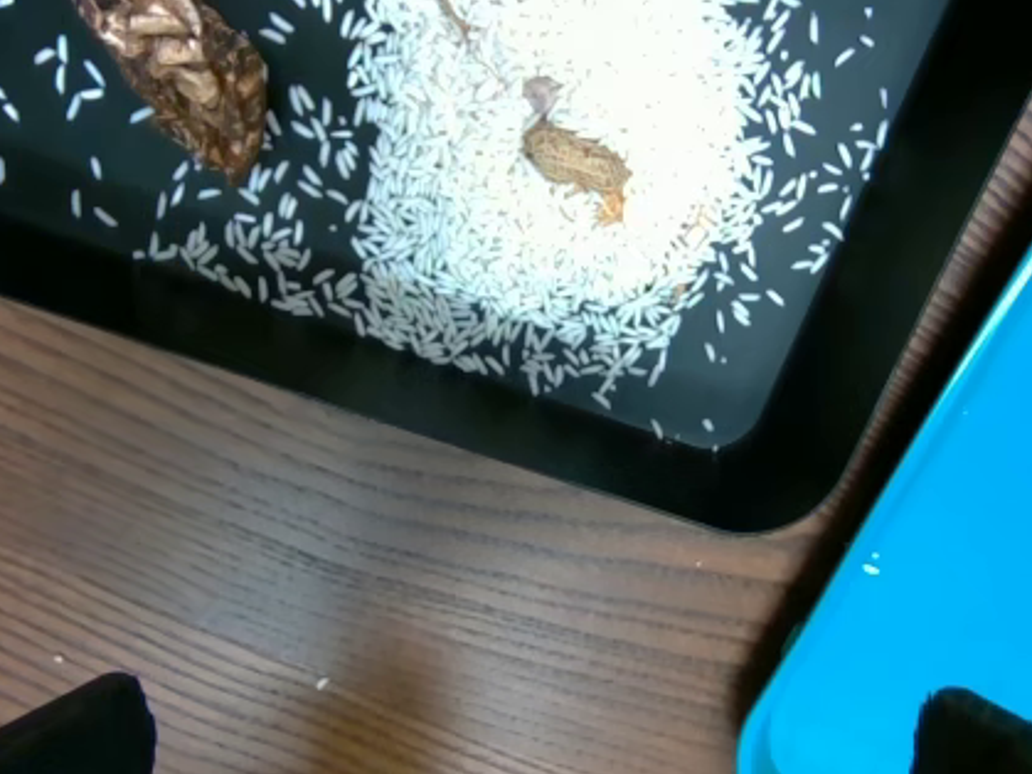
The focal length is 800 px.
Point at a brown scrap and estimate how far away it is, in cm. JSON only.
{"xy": [193, 65], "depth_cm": 18.1}
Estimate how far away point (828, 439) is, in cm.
21.0
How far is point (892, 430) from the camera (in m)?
0.24
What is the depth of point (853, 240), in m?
0.22
